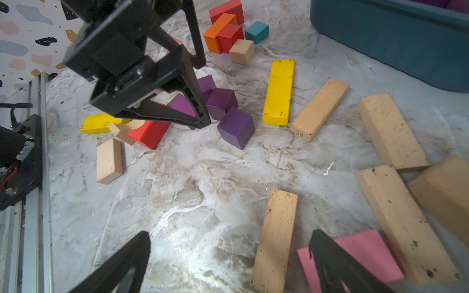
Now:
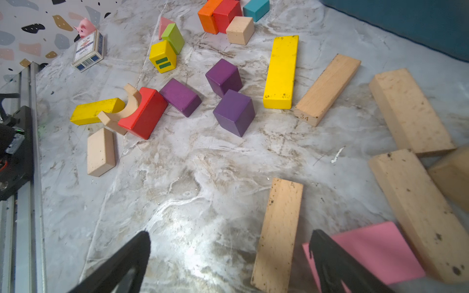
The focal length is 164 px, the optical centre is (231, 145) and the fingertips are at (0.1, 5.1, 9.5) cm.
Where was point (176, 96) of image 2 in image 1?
[182, 110]
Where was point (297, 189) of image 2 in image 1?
[292, 199]
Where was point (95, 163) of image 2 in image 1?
[104, 171]
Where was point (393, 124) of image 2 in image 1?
[377, 142]
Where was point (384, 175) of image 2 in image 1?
[369, 188]
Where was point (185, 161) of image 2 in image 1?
[190, 171]
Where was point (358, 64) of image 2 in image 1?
[347, 87]
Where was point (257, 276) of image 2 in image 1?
[256, 278]
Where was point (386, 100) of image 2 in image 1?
[371, 120]
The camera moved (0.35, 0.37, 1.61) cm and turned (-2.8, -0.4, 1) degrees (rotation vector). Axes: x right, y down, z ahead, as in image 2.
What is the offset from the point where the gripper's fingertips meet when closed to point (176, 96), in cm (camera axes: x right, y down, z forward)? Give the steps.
Same point in image 1: (182, 110)
Lens distortion: small
With the camera's turn undone = (182, 110) rotated by (2.8, 0.4, -1) degrees = (182, 102)
Parallax in x = 182 - 176 = 6 px, too small to triangulate
Depth ≈ 21.5 cm
Right of the camera ≈ -7.1 cm
Down from the camera ≈ -6.0 cm
Offset = (right, down, depth) - fingertips = (-7.1, -6.0, 21.5) - (0.1, 5.1, 9.5) = (-7.2, -11.1, 12.0) cm
Is that point where the fingertips would close? no
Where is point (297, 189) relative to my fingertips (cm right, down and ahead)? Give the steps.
Same point in image 1: (292, 199)
Lens distortion: small
With the camera's turn undone = (292, 199) rotated by (2.8, 0.4, -1) degrees = (293, 189)
Parallax in x = 293 - 297 = -4 px, too small to triangulate
Depth ≈ 13.1 cm
Right of the camera ≈ 5.3 cm
Down from the camera ≈ 3.3 cm
Offset = (right, down, depth) - fingertips = (5.3, 3.3, 13.1) - (0.1, 5.1, 9.5) = (5.2, -1.8, 3.6) cm
Is that point where the fingertips would close? no
